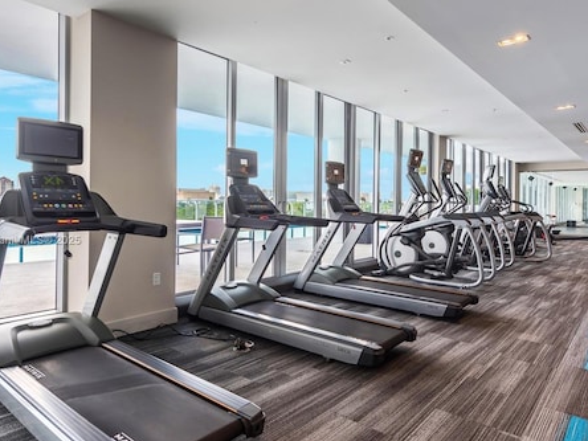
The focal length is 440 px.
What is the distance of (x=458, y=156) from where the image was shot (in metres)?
12.0

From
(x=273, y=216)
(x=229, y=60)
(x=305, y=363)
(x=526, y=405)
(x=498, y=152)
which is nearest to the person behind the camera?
(x=526, y=405)

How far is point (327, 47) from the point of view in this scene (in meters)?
4.75

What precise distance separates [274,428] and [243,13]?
336 cm

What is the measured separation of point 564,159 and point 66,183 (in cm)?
1575

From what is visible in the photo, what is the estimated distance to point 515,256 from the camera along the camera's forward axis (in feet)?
31.0

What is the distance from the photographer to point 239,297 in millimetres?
4458

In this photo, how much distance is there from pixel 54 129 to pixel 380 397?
105 inches

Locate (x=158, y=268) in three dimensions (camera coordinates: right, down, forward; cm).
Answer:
(-132, 48, 449)

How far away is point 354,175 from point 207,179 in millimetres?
2960

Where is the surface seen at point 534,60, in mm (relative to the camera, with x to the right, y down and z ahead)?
(2556, -1700, 4570)

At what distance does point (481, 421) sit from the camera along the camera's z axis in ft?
7.68

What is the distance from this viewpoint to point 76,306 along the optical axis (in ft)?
13.7

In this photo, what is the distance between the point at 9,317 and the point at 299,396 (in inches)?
125

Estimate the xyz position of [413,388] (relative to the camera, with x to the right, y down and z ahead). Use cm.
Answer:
(79, 110, 280)

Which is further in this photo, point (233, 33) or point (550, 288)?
point (550, 288)

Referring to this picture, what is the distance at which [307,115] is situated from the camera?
770 cm

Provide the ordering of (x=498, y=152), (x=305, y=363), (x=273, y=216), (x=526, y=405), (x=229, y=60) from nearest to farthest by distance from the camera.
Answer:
(x=526, y=405) < (x=305, y=363) < (x=273, y=216) < (x=229, y=60) < (x=498, y=152)

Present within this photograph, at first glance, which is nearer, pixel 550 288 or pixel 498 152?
pixel 550 288

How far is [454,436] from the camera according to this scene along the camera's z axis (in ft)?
7.23

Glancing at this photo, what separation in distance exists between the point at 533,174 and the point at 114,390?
693 inches

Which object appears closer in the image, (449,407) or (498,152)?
(449,407)

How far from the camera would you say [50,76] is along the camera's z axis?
17.9ft
